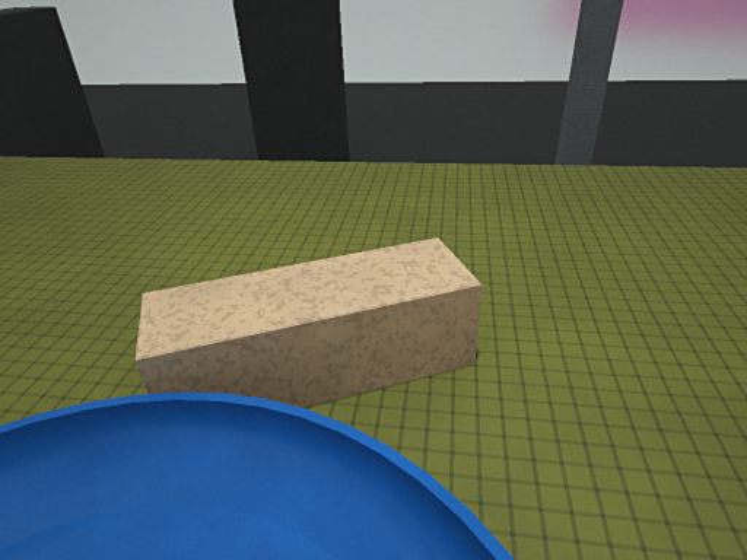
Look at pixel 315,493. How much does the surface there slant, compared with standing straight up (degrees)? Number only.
55
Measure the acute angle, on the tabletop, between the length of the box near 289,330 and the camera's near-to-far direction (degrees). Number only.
74
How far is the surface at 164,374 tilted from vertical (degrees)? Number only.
0
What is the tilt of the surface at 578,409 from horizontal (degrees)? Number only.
0
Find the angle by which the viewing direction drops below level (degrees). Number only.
33
